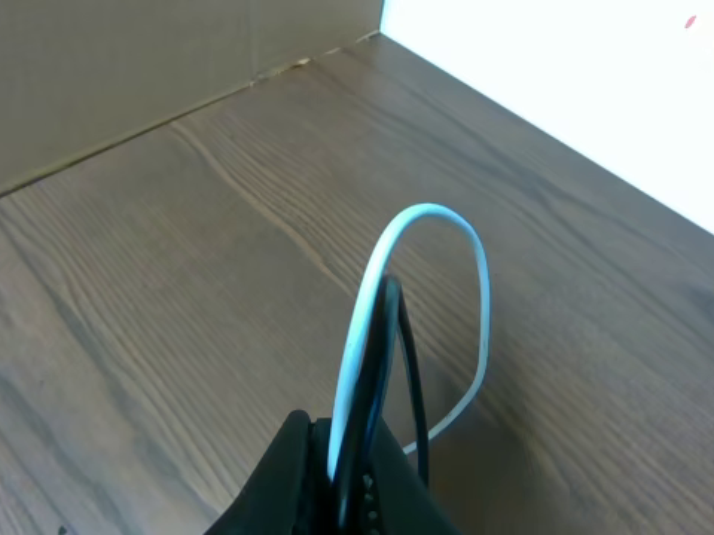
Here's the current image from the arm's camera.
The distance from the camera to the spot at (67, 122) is 45cm.
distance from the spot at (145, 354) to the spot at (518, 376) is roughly 30cm
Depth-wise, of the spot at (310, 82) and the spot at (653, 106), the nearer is the spot at (653, 106).
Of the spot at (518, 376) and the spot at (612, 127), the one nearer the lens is the spot at (518, 376).
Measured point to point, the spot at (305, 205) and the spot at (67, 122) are 24cm apart.
